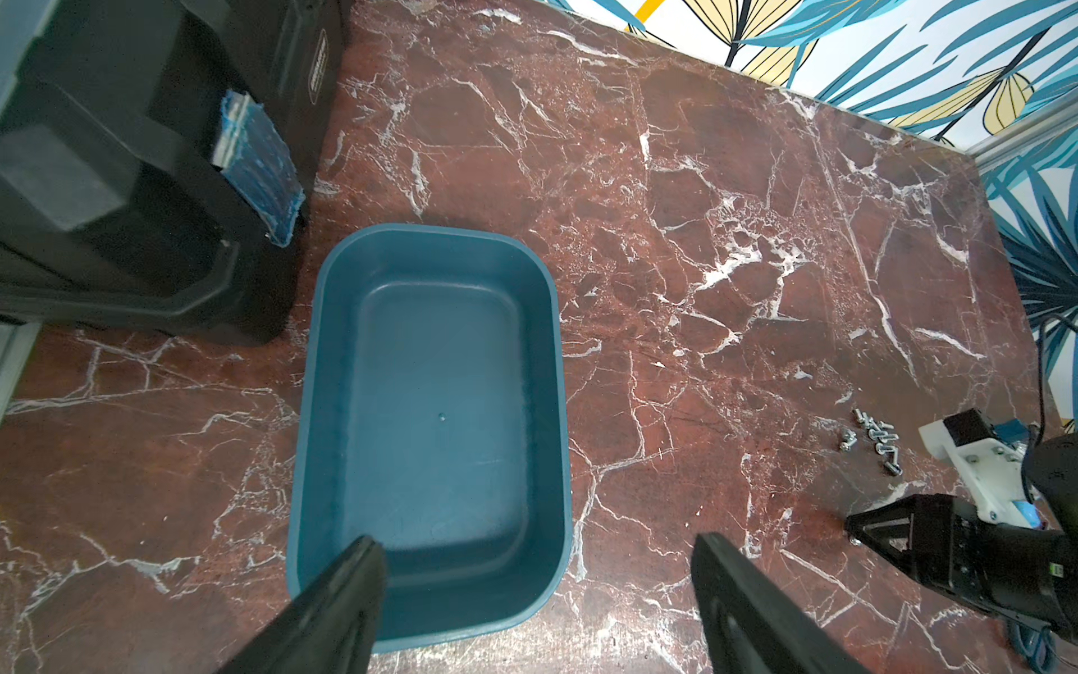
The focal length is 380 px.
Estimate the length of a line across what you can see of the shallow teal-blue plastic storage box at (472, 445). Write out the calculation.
Physical size ≈ 17.1 cm
Endpoints: (299, 431), (568, 453)
Size in pixels = sqrt((568 - 299)^2 + (453 - 431)^2) = 270 px
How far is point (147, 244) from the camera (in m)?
0.15
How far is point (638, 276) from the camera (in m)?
0.39
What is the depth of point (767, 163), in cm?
49.7
